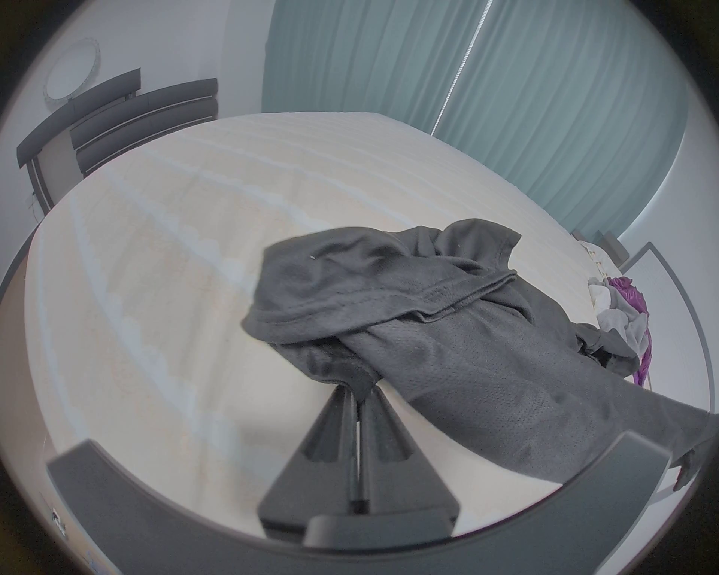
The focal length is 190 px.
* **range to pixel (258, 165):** 20 cm
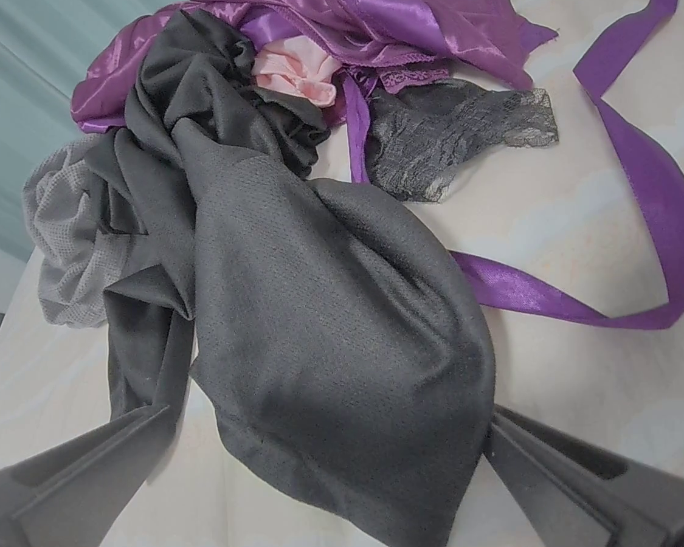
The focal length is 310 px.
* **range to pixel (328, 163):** 17 cm
